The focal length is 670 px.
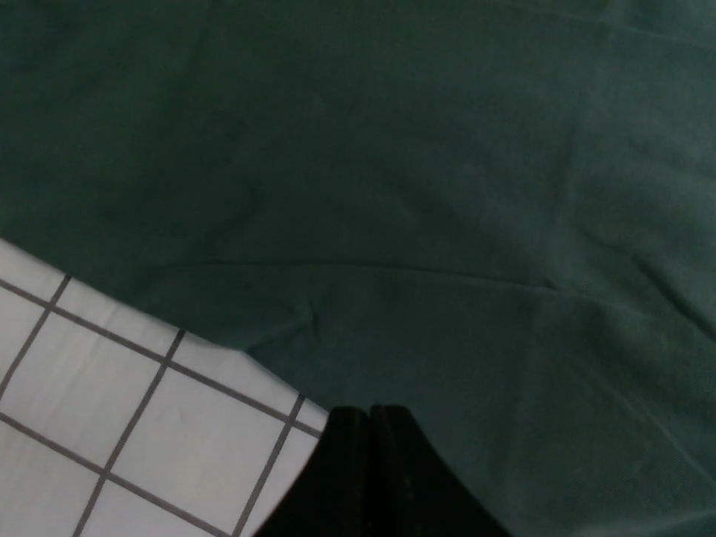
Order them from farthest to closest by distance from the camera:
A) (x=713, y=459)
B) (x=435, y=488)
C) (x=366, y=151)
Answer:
(x=366, y=151) > (x=713, y=459) > (x=435, y=488)

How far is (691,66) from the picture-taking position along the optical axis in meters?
0.230

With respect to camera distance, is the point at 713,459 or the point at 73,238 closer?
the point at 713,459

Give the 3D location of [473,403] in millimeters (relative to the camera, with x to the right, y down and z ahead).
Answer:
(36, 43, 214)

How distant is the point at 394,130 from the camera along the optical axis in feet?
0.777

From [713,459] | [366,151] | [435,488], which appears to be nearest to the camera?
[435,488]

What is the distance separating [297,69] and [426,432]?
5.36 inches

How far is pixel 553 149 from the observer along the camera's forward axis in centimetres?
22.8

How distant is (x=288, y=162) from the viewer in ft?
0.786

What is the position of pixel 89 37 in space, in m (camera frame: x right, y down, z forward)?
(-0.103, -0.089, 0.262)

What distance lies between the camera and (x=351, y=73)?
0.801 ft

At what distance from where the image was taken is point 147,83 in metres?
0.254

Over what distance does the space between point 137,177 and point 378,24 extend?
0.340 feet

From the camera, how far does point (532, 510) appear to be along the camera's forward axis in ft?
0.669

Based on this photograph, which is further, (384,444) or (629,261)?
(629,261)

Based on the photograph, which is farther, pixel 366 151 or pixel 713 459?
pixel 366 151

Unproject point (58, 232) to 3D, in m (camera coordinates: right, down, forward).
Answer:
(-0.108, -0.013, 0.243)

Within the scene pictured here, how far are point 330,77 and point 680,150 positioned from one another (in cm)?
12.1

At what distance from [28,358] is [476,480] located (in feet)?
0.511

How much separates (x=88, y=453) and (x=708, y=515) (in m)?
0.193

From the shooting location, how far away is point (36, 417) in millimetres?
226

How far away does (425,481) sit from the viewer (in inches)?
3.47

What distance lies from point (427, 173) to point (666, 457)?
0.116 meters
